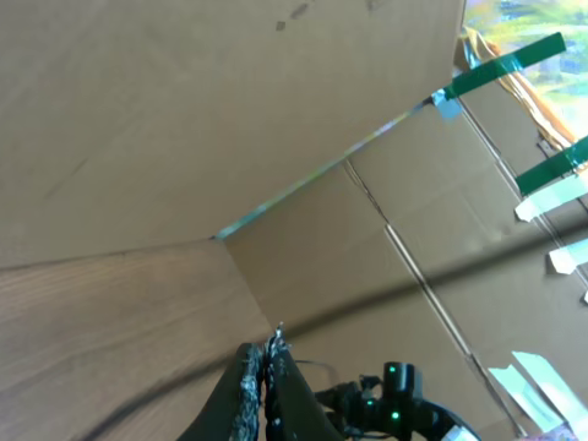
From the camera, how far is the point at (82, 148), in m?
0.388
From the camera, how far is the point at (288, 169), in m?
0.868
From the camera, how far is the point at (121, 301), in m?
0.720
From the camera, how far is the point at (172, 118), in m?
0.434
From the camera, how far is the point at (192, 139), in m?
0.502
